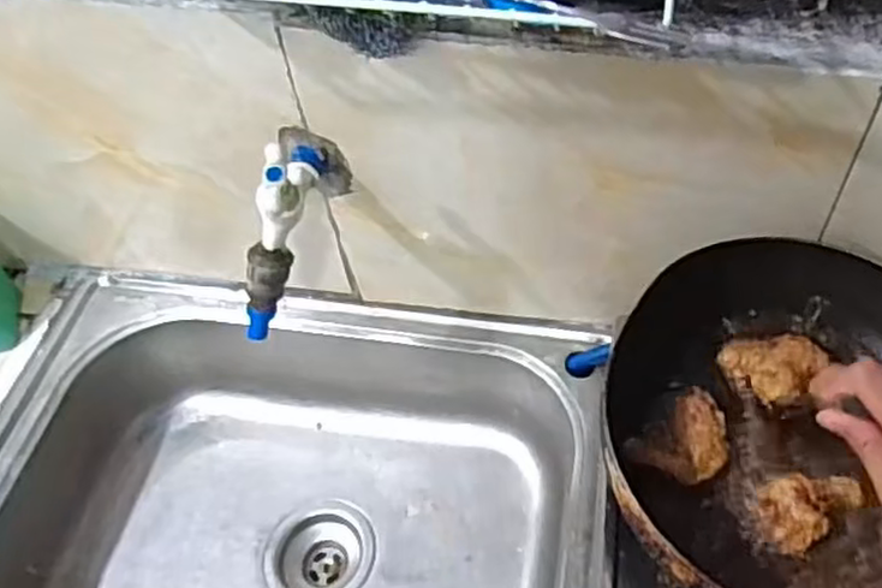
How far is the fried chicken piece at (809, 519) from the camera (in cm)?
56.8
